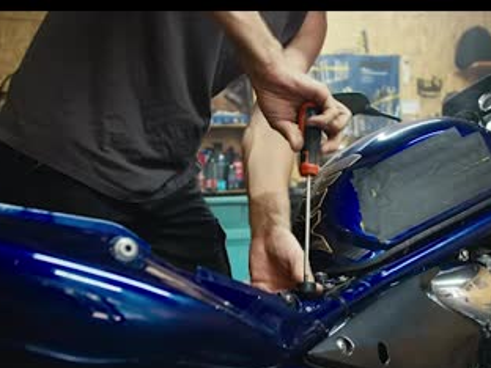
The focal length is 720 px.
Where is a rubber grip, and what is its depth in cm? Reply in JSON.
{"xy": [309, 142], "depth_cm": 103.9}
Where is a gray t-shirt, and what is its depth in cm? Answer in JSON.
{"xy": [123, 96], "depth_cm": 103.1}
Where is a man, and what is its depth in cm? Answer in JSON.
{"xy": [155, 121], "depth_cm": 108.6}
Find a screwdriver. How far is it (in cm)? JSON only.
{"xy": [309, 175], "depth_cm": 108.8}
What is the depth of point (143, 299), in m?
0.854
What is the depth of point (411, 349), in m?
1.149
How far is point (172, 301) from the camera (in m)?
0.869
